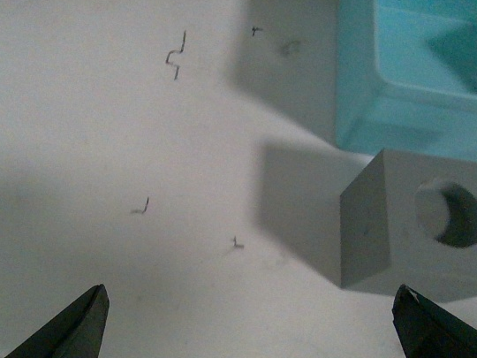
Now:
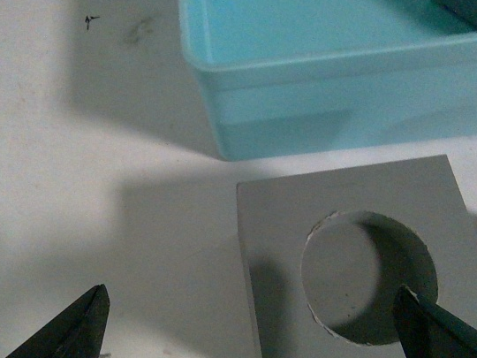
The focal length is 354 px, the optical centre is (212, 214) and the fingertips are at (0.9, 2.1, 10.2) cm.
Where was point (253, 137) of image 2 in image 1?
[375, 133]
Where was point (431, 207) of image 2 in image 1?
out of view
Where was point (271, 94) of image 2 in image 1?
[407, 107]
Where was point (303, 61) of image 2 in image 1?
[436, 92]
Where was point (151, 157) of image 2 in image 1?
[288, 132]
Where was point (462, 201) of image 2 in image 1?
out of view
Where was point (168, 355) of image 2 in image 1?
[282, 257]
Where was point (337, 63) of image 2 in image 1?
[453, 99]
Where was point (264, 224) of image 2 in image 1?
[395, 174]
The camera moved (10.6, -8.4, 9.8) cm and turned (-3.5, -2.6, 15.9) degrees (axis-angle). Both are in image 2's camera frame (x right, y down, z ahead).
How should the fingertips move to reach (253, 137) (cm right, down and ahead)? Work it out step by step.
Match in image 1: (375, 133)
Lens distortion: small
Corrected for the turn = (375, 133) rotated by (3.5, 2.6, -15.9) degrees = (365, 62)
Parallax in x = 365 - 253 = 112 px
Pixels from centre = 365 - 212 = 153 px
Depth = (focal length * move right - pixels from centre * move ahead) / parallax = (354 * 10.6 - 153 * 9.8) / 112 = (3752.4 - 1499.4) / 112 = 2253 / 112 = 20.1 cm
Right of the camera = (x - centre x) * depth / focal length = (253 - 212) * 20.1 / 354 = 2.3 cm
Down from the camera = (y - centre y) * depth / focal length = (137 - 214) * 20.1 / 354 = -4.4 cm
From the fingertips = (right, down, depth) - fingertips = (2.3, -4.4, 20.1) - (0.9, 2.1, 10.2) = (1.4, -6.5, 9.9) cm
Between the fingers? no
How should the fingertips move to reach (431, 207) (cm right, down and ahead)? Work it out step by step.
Match in image 1: out of view, so can't triangulate
Estimated depth ≈ 13.8 cm
Right of the camera ≈ 8.7 cm
Down from the camera ≈ -0.3 cm
From the fingertips = (right, down, depth) - fingertips = (8.7, -0.3, 13.8) - (0.9, 2.1, 10.2) = (7.8, -2.4, 3.6) cm
Between the fingers? no
